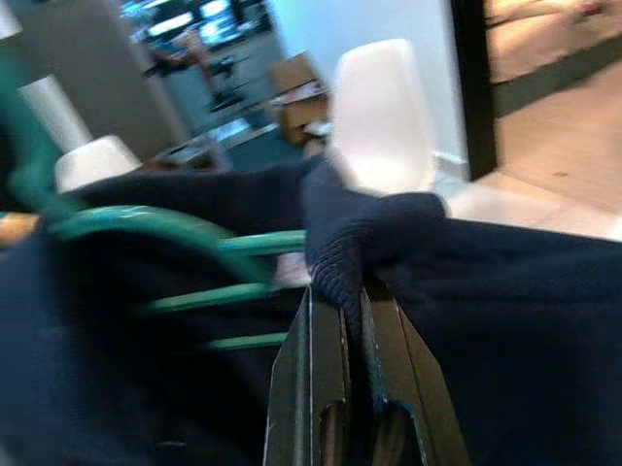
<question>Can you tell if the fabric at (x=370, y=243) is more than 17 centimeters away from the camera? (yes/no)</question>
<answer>No</answer>
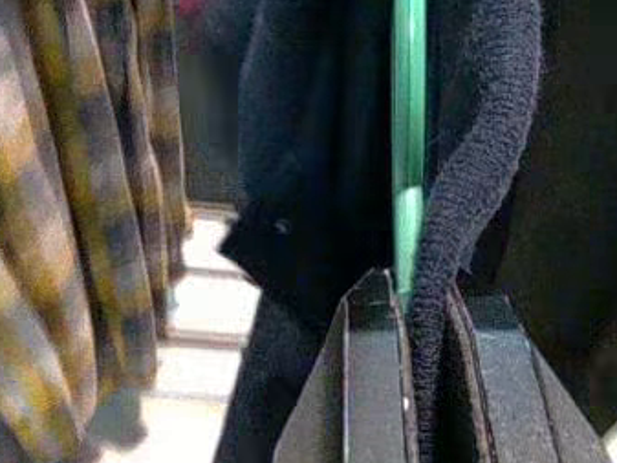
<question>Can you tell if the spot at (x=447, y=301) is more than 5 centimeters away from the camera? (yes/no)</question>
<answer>Yes</answer>
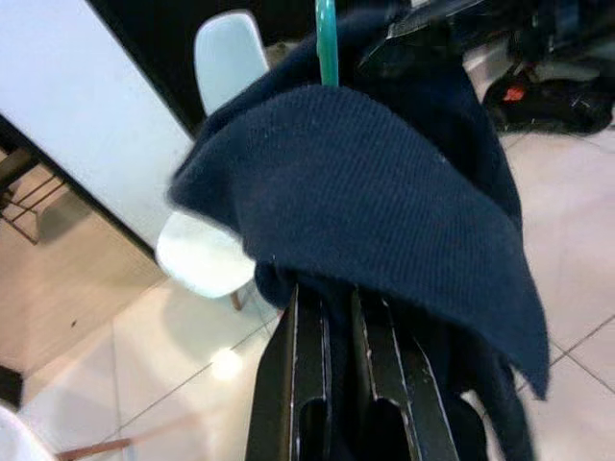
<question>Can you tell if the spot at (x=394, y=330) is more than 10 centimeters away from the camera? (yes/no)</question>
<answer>No</answer>
